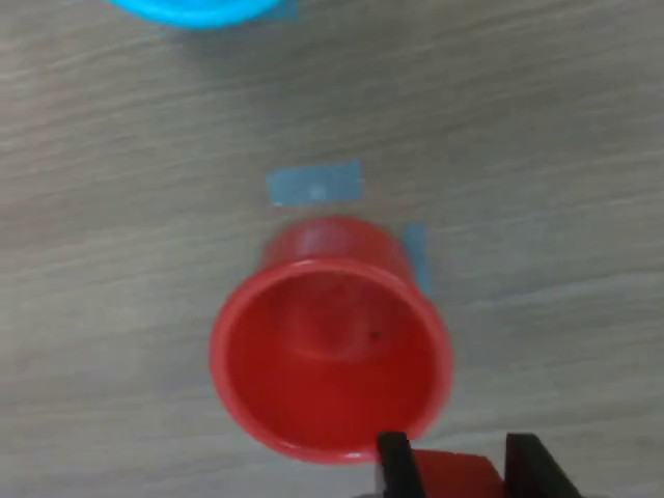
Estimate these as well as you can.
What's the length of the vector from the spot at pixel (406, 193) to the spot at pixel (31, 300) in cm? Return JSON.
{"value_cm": 20}
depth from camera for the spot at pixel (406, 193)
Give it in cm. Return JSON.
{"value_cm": 30}
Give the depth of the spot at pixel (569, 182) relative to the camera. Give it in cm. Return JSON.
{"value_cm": 29}
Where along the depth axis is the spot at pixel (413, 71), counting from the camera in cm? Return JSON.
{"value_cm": 28}
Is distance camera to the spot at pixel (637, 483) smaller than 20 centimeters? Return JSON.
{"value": false}
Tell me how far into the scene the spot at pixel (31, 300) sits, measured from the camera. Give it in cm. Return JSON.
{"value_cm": 33}
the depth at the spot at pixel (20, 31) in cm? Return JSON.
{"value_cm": 28}
